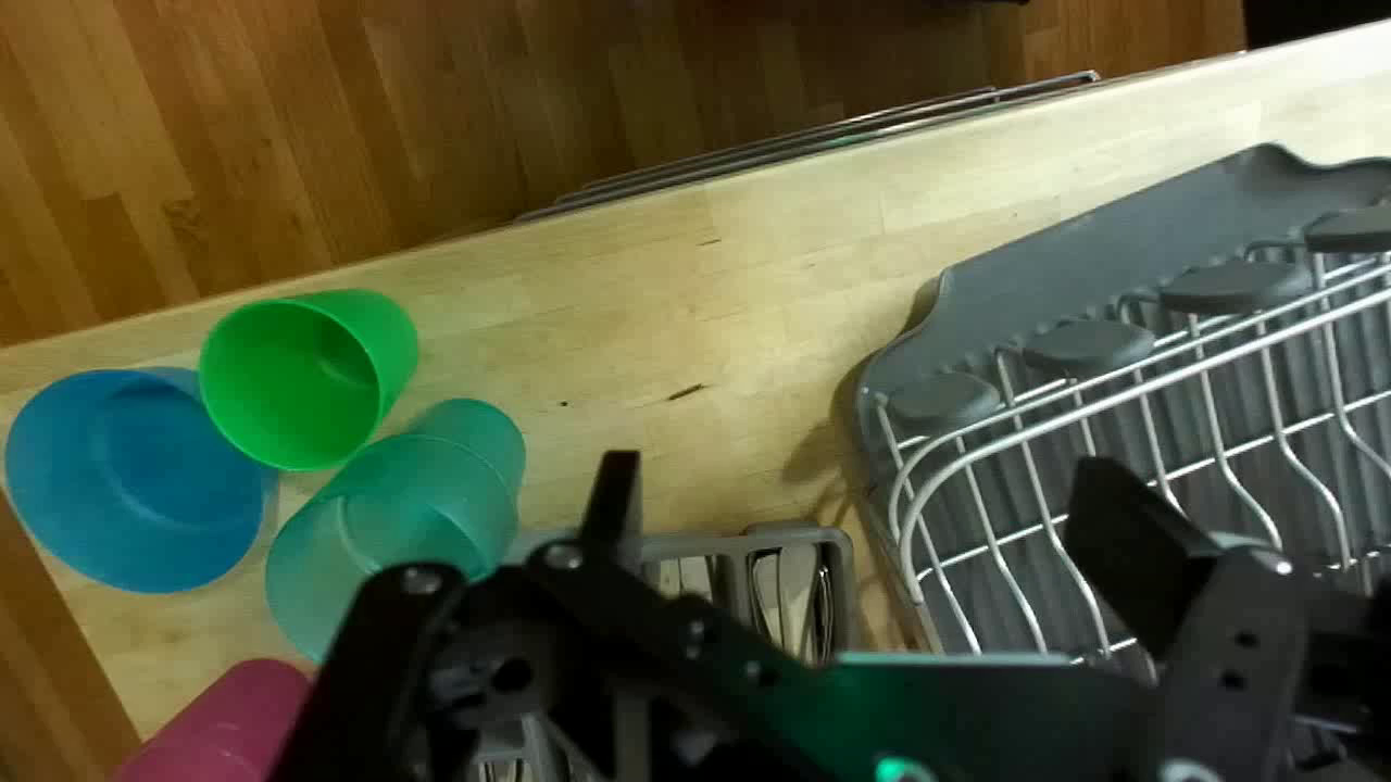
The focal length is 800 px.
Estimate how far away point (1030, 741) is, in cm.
8.4
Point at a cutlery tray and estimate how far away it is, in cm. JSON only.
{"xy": [799, 532], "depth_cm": 42.4}
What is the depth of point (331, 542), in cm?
30.5
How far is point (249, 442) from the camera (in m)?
0.348
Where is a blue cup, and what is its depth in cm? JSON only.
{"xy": [132, 490], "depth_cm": 43.4}
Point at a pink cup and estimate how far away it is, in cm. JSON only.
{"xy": [234, 721], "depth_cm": 41.4}
